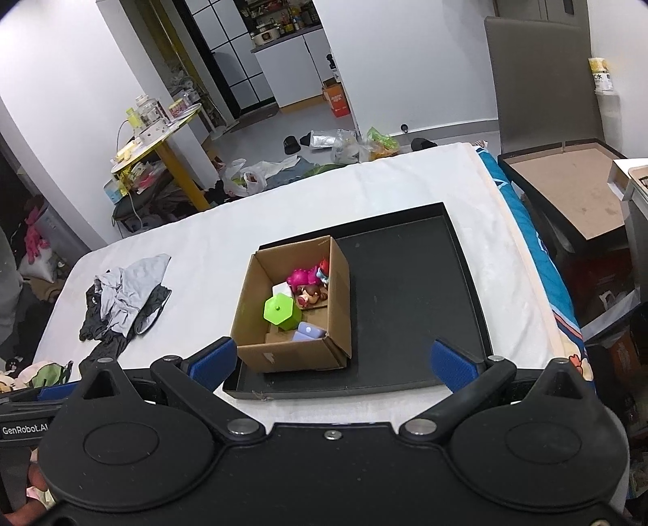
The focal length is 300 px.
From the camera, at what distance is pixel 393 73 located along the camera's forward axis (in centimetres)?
135.2

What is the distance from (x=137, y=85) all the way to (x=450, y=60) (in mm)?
1831

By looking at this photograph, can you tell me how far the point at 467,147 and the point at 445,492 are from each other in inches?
32.47

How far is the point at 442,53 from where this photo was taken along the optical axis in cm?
122.7

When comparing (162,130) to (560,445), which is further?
(162,130)

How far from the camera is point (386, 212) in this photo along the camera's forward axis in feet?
2.157

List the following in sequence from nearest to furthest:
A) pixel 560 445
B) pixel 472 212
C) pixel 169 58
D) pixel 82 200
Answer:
pixel 560 445, pixel 472 212, pixel 82 200, pixel 169 58

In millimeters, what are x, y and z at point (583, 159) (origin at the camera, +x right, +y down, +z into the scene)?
(693, -298, 583)

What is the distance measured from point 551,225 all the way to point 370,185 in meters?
0.444

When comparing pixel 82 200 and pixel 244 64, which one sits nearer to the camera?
pixel 82 200

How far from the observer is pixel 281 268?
1.831ft

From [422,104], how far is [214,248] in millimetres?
1385

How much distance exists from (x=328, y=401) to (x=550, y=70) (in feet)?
3.267

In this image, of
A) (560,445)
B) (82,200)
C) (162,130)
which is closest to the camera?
(560,445)

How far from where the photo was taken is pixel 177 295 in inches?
28.36

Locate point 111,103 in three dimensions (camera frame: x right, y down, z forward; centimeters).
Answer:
(-146.3, -107.6, 136.2)

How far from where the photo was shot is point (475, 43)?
3.741ft

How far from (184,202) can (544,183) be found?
187.7 cm

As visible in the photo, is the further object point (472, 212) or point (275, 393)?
point (472, 212)

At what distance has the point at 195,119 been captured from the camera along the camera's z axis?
2723 mm

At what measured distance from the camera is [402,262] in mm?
549

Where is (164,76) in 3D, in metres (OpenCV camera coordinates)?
(-1.812, -2.041, 2.380)

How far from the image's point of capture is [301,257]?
538 millimetres
